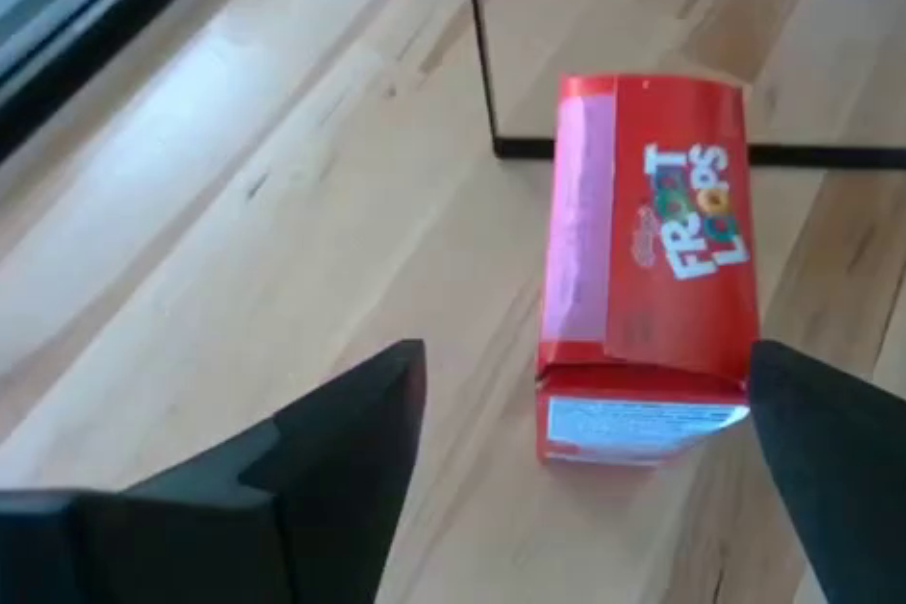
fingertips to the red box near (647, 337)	0.4 inches
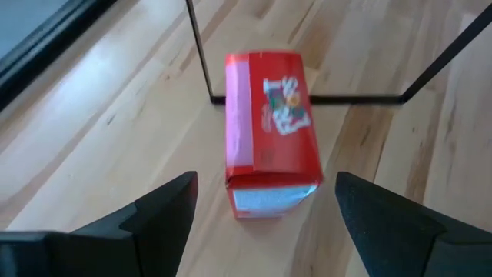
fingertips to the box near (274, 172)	0.4 inches
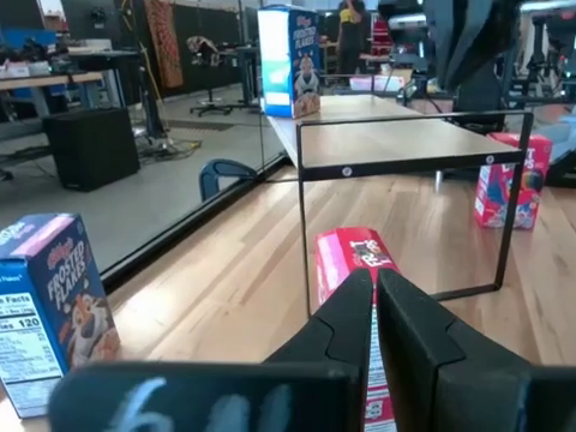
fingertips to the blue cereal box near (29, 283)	8.8 inches
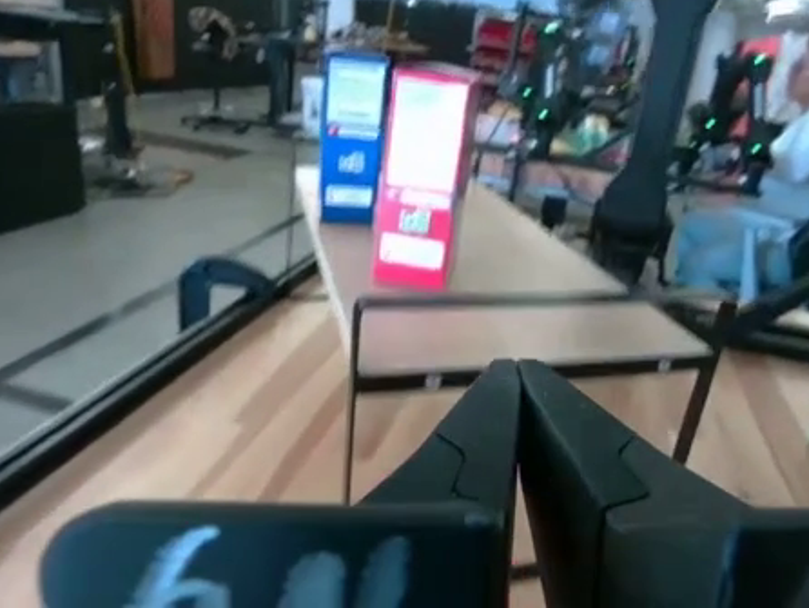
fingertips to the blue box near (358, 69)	13.5 inches
